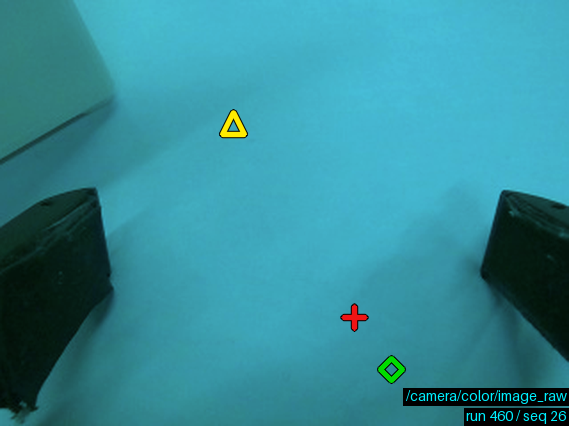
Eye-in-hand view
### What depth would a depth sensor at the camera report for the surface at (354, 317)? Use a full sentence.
Measured from the camera, the surface at (354, 317) is 9 centimetres away.

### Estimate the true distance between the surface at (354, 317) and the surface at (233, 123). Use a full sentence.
Measured in 3D, the distance from the surface at (354, 317) to the surface at (233, 123) is 6 centimetres.

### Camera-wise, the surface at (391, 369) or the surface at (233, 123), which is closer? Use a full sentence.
Between the surface at (233, 123) and the surface at (391, 369), the nearer to the camera turns out to be the surface at (391, 369).

